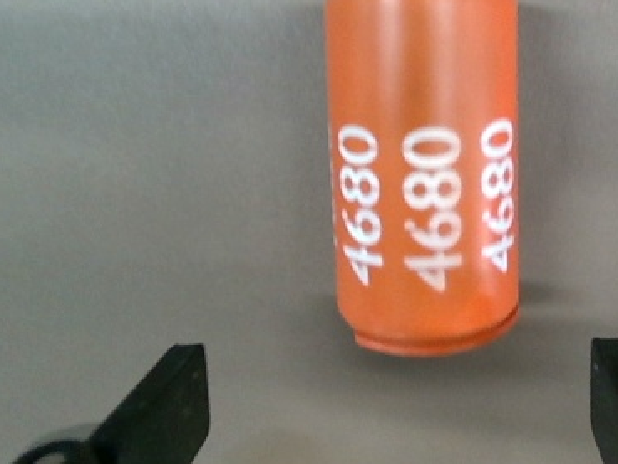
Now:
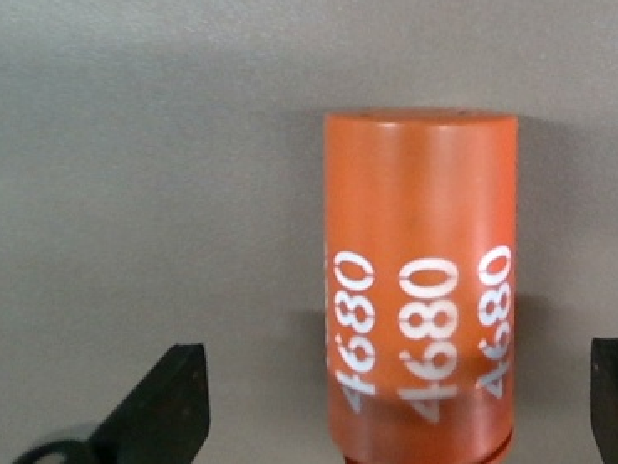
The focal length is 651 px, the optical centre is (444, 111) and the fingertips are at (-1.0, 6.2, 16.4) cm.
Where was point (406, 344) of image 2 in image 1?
[410, 214]
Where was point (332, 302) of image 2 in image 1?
[337, 180]
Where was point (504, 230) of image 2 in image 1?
[506, 104]
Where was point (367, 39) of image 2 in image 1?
out of view
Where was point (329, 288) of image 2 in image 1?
[334, 168]
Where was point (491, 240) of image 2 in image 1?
[493, 112]
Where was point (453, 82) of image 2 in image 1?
out of view
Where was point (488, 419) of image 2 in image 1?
[494, 289]
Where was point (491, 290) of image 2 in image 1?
[494, 163]
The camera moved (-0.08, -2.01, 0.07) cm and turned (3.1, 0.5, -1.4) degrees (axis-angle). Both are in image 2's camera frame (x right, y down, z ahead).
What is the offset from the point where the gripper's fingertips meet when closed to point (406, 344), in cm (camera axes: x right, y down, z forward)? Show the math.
In image 1: (410, 214)
Lens distortion: small
Without the rotation = (410, 214) rotated by (-3.1, -0.5, 1.4) degrees = (401, 250)
Parallax in y = 250 − 344 = -94 px
Pixels from centre = 250 − 111 = 139 px
Depth = (focal length × move down − pixels from centre × move ahead) / parallax = (651 × (-2.01) − 139 × 0.07) / (-94) = (-1308.51 − 9.73) / (-94) = -1318.24 / (-94) = 14.0 cm
Right of the camera = (x − centre x) × depth / focal length = (406 − 444) × 14.0 / 651 = -0.8 cm
Down from the camera = (y − centre y) × depth / focal length = (344 − 111) × 14.0 / 651 = 5.0 cm
From the fingertips = (right, down, depth) − fingertips = (-0.8, 5.0, 14.0) − (-1.0, 6.2, 16.4) = (0.2, -1.2, -2.4) cm
Between the fingers? maybe
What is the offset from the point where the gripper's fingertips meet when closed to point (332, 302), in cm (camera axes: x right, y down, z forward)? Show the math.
In image 1: (337, 180)
Lens distortion: small
Without the rotation = (337, 180) rotated by (-3.1, -0.5, 1.4) degrees = (328, 213)
Parallax in y = 213 − 302 = -89 px
Pixels from centre = 213 − 111 = 102 px
Depth = (focal length × move down − pixels from centre × move ahead) / parallax = (651 × (-2.01) − 102 × 0.07) / (-89) = (-1308.51 − 7.14) / (-89) = -1315.65 / (-89) = 14.8 cm
Right of the camera = (x − centre x) × depth / focal length = (332 − 444) × 14.8 / 651 = -2.5 cm
Down from the camera = (y − centre y) × depth / focal length = (302 − 111) × 14.8 / 651 = 4.3 cm
From the fingertips = (right, down, depth) − fingertips = (-2.5, 4.3, 14.8) − (-1.0, 6.2, 16.4) = (-1.5, -1.9, -1.6) cm
Between the fingers? no
